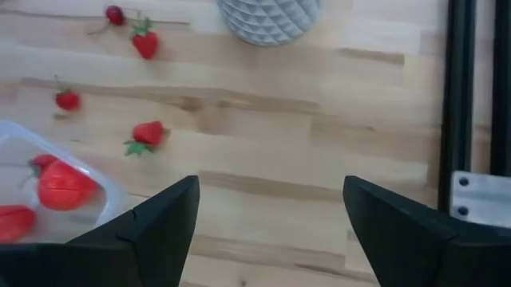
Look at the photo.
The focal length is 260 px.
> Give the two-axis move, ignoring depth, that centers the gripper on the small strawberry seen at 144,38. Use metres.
Adjust 0.145 m left and 0.064 m up.
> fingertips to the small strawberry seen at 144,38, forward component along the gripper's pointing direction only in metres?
About 0.248 m, forward only.
